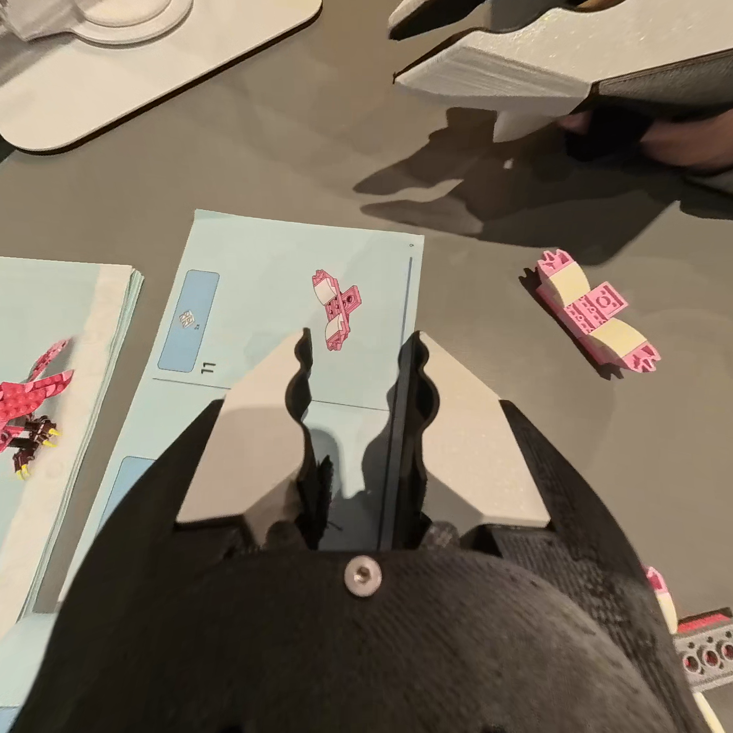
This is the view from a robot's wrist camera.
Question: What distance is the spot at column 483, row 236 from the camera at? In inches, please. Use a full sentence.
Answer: In camera coordinates, the spot at column 483, row 236 has a depth of 6.7 in.

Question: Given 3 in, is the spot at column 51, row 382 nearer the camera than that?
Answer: No.

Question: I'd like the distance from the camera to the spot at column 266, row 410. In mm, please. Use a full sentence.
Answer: The camera is separated from the spot at column 266, row 410 by 89 mm.

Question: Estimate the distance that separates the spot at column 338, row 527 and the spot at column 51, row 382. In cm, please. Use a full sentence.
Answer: The estimated distance from the spot at column 51, row 382 to the spot at column 338, row 527 is 14.9 cm.

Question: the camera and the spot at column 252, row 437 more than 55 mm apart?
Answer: Yes.

